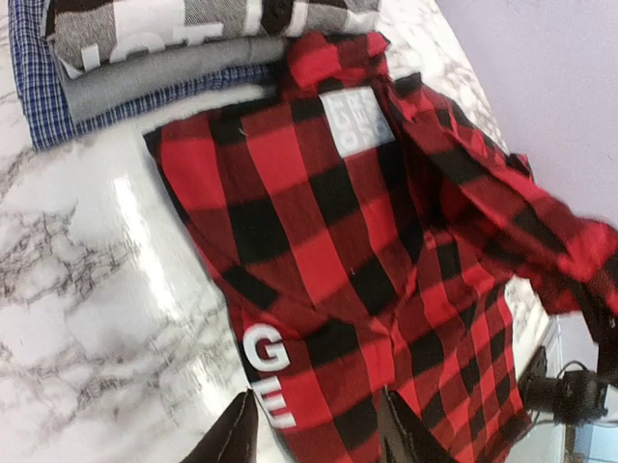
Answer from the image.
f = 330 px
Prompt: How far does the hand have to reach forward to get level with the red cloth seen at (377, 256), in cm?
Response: approx. 16.2 cm

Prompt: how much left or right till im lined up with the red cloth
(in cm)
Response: right: 4.7 cm

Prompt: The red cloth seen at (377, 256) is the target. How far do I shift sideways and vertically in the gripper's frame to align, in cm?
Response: right: 4.7 cm and down: 3.1 cm

